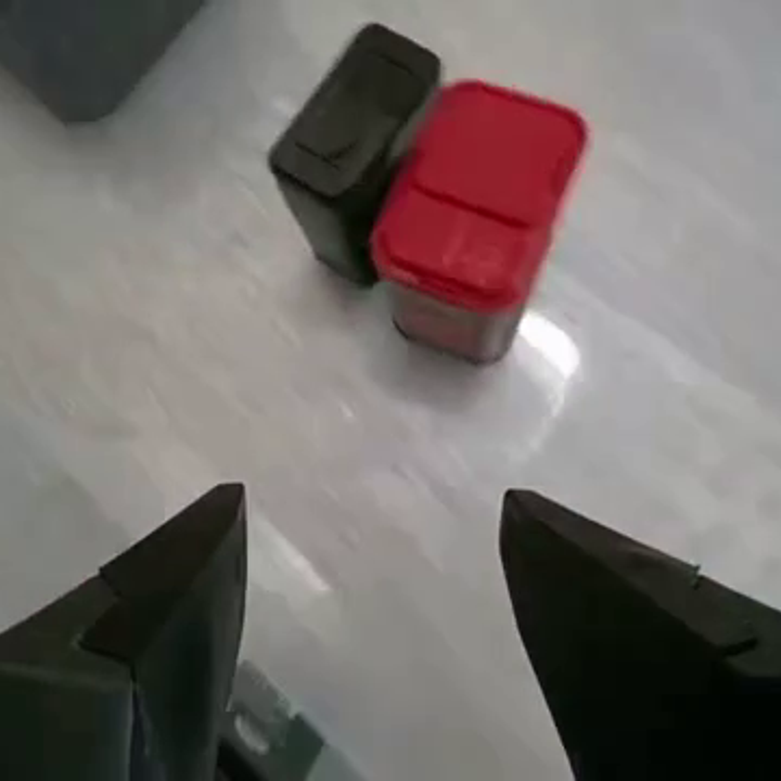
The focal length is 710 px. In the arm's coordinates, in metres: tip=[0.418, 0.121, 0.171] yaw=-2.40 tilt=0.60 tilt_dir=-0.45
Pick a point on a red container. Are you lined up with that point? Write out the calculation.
Red container: at (482, 207)
Where the gripper would land if lowered vertically: (452, 524)
Gap right in the picture ≈ 0.017 m
Gap up in the picture ≈ 0.090 m
Picture right, in the arm's axes = (cos(yaw), sin(yaw)) = (cos(-2.40), sin(-2.40)) = (-0.737, -0.675)
Picture up, in the arm's axes = (-sin(yaw), cos(yaw)) = (0.675, -0.737)
Move = gap right · picture right + gap up · picture up = 0.017 · (-0.737, -0.675) + 0.090 · (0.675, -0.737) = (0.048, -0.078) m
Goal = tip + move = (0.418, 0.121) + (0.048, -0.078) = (0.466, 0.043) m
Length of the move = √(0.048² + (-0.078)²) = 0.092 m
Lined up (within 0.02 m)? 0.092 ≥ 0.02, so no
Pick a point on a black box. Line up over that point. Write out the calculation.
Black box: at (348, 135)
Where the gripper would land if lowered vertically: (452, 524)
Gap right in the picture ≈ -0.022 m
Gap up in the picture ≈ 0.117 m
Picture right, in the arm's axes = (cos(yaw), sin(yaw)) = (cos(-2.40), sin(-2.40)) = (-0.737, -0.675)
Picture up, in the arm's axes = (-sin(yaw), cos(yaw)) = (0.675, -0.737)
Move = gap right · picture right + gap up · picture up = -0.022 · (-0.737, -0.675) + 0.117 · (0.675, -0.737) = (0.095, -0.071) m
Goal = tip + move = (0.418, 0.121) + (0.095, -0.071) = (0.513, 0.050) m
Length of the move = √(0.095² + (-0.071)²) = 0.119 m
Lined up to begin with (within 0.02 m)? 0.119 ≥ 0.02, so no
